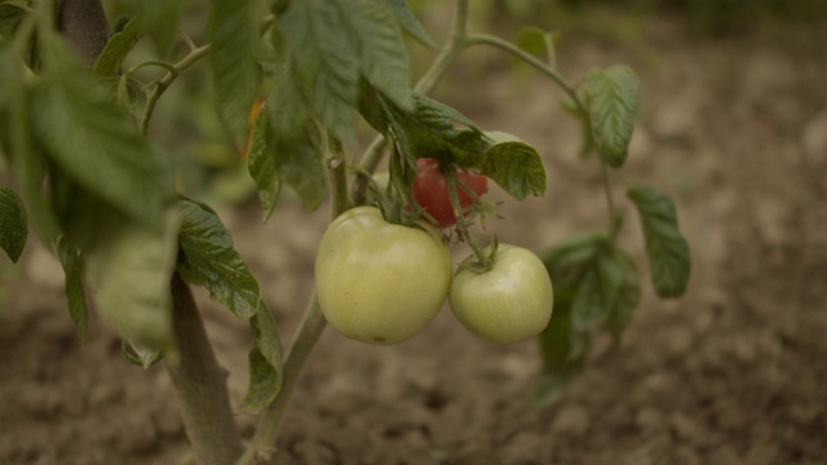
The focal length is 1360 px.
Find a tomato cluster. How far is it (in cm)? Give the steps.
Pixel: (421, 278)
Opposite edges: (315, 260), (551, 288)
Apparent size = √((551 − 315)² + (288 − 260)²) = 238 px
Actual size ≈ 12.8 cm
Depth = focal length × actual size / apparent size = 1360 × 12.8 / 238 = 73.1 cm
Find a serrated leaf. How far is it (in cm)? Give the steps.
Pixel: (98, 141)
Opposite edges: (44, 47), (164, 224)
Apparent size = √((164 − 44)² + (224 − 47)²) = 214 px
Actual size ≈ 9.2 cm
Depth = focal length × actual size / apparent size = 1360 × 9.2 / 214 = 58.5 cm
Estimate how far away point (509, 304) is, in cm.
74.1
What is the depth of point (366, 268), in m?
0.720
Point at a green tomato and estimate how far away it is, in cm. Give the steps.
Pixel: (380, 277)
Opposite edges: (317, 255), (445, 299)
Apparent size = √((445 − 317)² + (299 − 255)²) = 135 px
Actual size ≈ 7.2 cm
Depth = focal length × actual size / apparent size = 1360 × 7.2 / 135 = 72.5 cm
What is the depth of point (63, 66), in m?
0.584
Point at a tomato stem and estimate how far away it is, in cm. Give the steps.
Pixel: (463, 224)
Opposite edges: (445, 171), (485, 269)
Apparent size = √((485 − 445)² + (269 − 171)²) = 106 px
Actual size ≈ 5.9 cm
Depth = focal length × actual size / apparent size = 1360 × 5.9 / 106 = 75.7 cm
